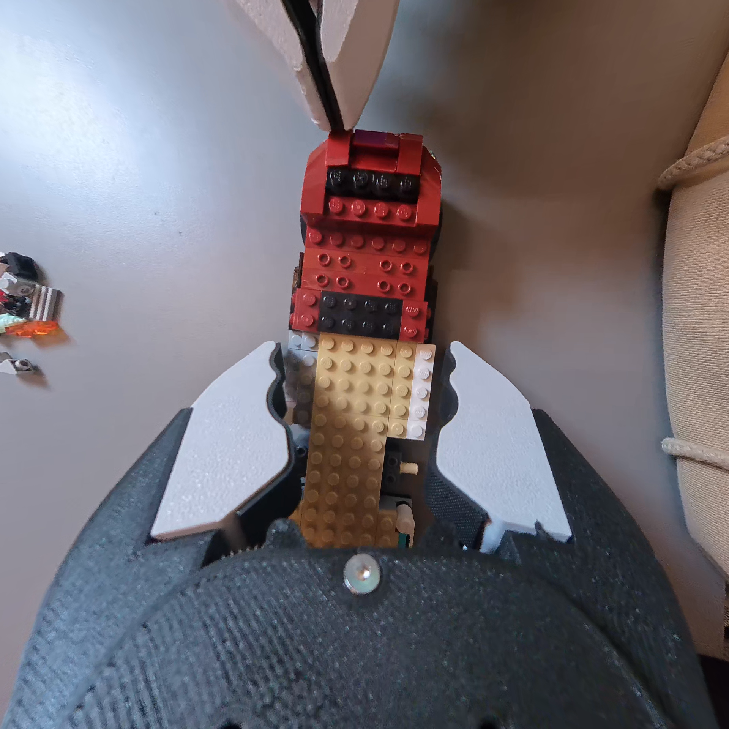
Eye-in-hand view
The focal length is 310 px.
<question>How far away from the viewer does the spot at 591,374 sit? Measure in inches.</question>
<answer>From where the picture was taken, the spot at 591,374 is about 5.7in away.</answer>
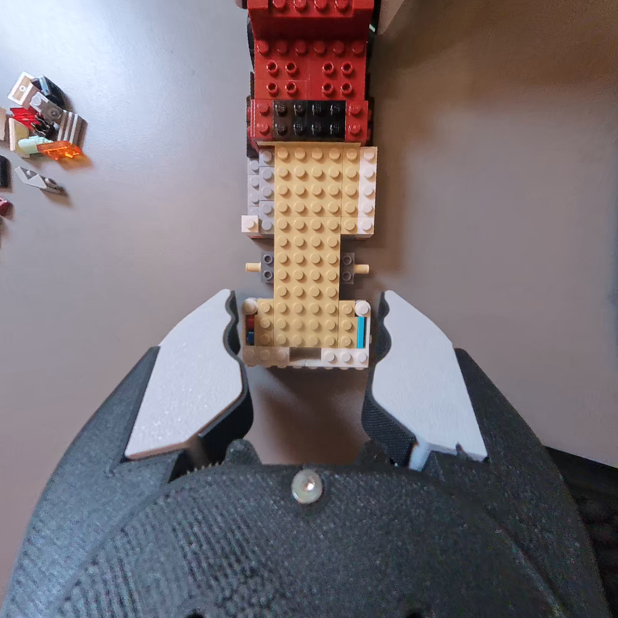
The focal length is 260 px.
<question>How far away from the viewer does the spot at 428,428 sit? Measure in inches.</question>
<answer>From where the picture was taken, the spot at 428,428 is about 2.5in away.</answer>
